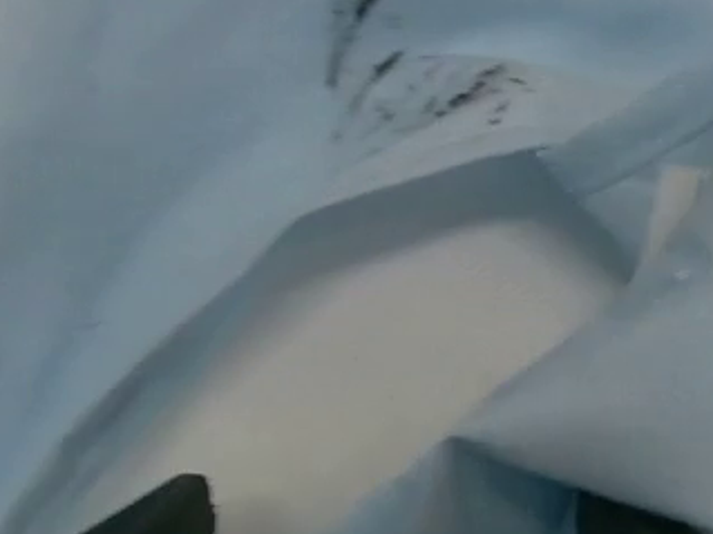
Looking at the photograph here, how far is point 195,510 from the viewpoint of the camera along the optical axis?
0.444 ft

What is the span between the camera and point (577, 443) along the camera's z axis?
0.384ft

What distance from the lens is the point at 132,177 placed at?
221 millimetres

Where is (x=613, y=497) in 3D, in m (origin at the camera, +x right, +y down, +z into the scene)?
(0.036, 0.032, 0.120)

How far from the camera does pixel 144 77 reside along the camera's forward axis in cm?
22.2

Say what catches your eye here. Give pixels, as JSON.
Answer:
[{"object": "white pillow", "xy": [412, 338]}]

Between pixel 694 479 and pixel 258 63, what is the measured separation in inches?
5.95

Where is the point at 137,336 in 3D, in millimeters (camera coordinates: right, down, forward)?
(-52, 17, 214)

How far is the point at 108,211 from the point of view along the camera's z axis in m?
0.22

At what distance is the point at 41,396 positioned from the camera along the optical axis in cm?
21.7

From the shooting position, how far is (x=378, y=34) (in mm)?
228

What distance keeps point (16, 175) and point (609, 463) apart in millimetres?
163

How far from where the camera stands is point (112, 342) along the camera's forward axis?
21.5 cm
